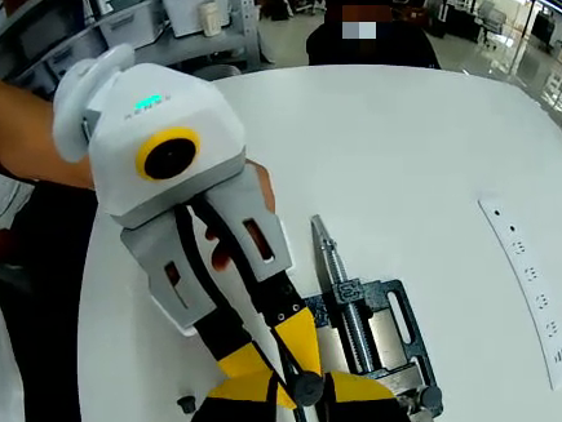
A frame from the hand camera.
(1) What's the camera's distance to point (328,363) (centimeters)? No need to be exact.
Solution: 20
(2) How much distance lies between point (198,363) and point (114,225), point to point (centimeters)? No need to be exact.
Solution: 24
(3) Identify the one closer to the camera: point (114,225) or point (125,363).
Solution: point (125,363)
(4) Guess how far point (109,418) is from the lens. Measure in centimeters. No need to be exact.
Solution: 19
